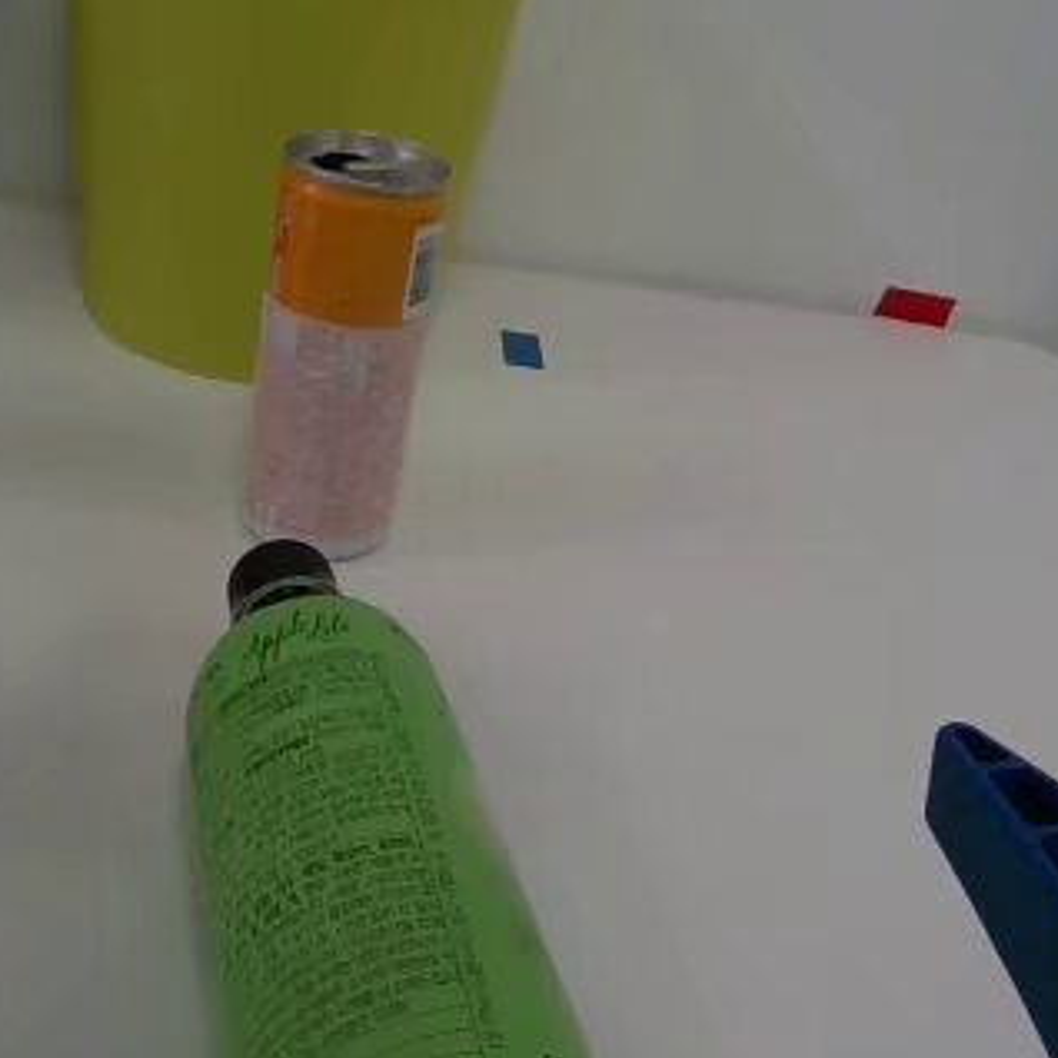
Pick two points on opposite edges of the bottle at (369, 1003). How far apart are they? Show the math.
Actual size ≈ 6.5 cm
Endpoints: (217, 1027), (556, 975)
Size in the image = √((556 − 217)² + (1027 − 975)²) = 343 px
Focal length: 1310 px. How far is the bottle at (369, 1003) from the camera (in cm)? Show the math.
Depth = focal length × actual size ÷ size in the image = 1310 × 6.5 ÷ 343 = 24.8 cm
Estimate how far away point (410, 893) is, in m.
0.240
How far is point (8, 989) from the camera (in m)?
0.279
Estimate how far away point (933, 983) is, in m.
0.326
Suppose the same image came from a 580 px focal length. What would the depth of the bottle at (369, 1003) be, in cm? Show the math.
Depth = focal length × actual size ÷ size in the image = 580 × 6.5 ÷ 343 = 11.0 cm
